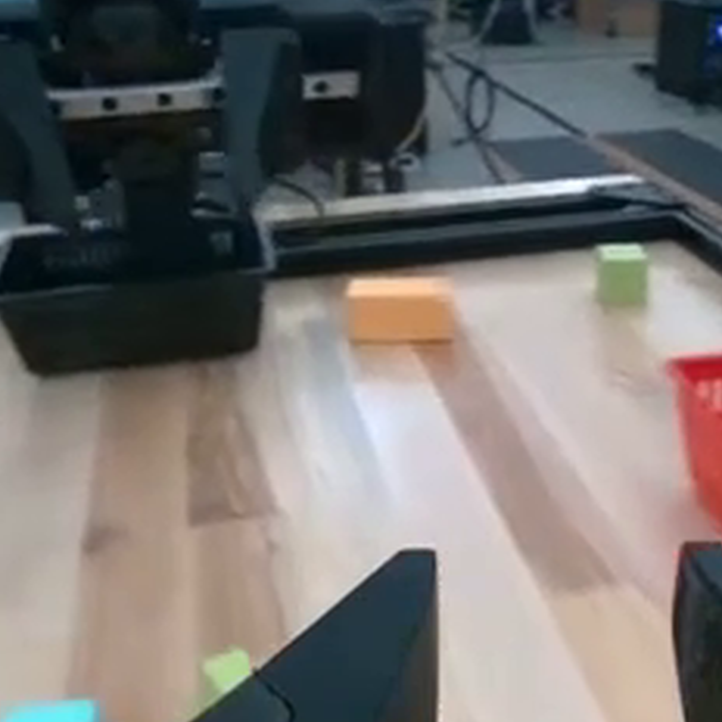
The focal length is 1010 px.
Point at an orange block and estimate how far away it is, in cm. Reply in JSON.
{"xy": [396, 306], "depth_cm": 58.8}
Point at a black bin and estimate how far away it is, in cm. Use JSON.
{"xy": [107, 303], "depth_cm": 52.6}
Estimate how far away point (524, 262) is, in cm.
71.5
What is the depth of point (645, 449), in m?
0.48
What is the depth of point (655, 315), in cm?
62.5
